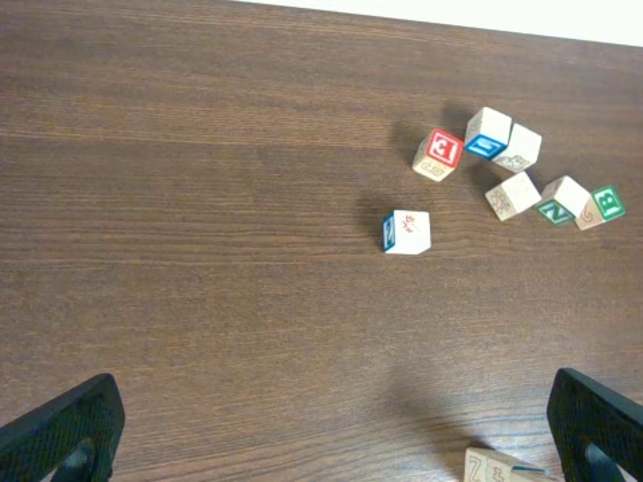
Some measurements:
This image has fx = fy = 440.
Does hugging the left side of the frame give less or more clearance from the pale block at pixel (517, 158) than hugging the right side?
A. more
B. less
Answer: A. more
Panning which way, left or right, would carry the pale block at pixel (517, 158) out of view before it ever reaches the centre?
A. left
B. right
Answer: A. left
